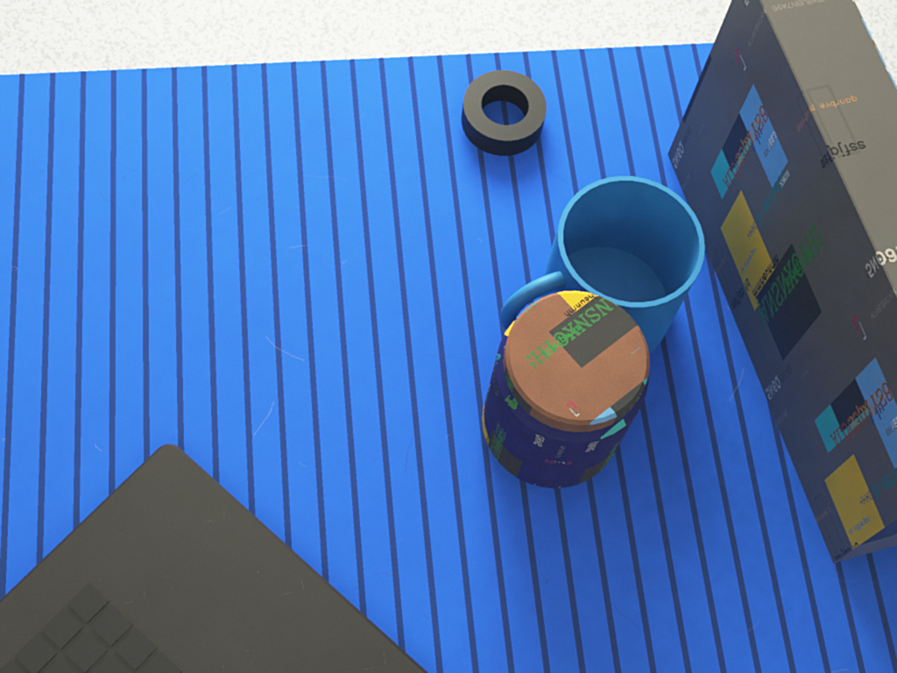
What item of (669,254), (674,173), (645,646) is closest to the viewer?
(645,646)

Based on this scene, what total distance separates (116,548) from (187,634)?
65mm

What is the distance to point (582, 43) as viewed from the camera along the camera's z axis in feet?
5.573

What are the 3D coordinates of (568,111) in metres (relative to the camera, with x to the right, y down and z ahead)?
(0.082, -0.154, 0.868)

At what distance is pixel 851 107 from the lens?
2.142 feet

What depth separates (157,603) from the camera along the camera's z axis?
0.706m

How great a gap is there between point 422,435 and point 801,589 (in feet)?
0.792

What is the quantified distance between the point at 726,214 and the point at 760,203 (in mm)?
52

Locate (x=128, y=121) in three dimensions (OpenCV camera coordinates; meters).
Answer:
(-0.213, -0.143, 0.843)

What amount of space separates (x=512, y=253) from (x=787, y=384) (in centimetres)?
19.2

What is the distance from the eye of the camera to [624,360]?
67.6 centimetres

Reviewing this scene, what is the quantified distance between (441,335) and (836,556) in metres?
0.271

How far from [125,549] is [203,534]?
1.73 inches

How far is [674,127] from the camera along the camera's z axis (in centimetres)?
86.9

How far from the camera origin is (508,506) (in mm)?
753

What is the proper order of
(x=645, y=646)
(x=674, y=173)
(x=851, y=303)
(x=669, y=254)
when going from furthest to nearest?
(x=674, y=173) > (x=669, y=254) > (x=645, y=646) > (x=851, y=303)

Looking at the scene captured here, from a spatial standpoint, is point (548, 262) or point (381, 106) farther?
point (381, 106)

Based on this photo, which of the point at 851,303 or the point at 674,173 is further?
the point at 674,173

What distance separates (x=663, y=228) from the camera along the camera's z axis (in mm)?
775

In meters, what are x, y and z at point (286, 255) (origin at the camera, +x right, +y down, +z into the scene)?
(-0.104, -0.052, 0.811)

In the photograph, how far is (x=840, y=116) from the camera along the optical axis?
65.0cm

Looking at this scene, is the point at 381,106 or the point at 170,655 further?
the point at 381,106

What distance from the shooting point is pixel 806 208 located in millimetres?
681
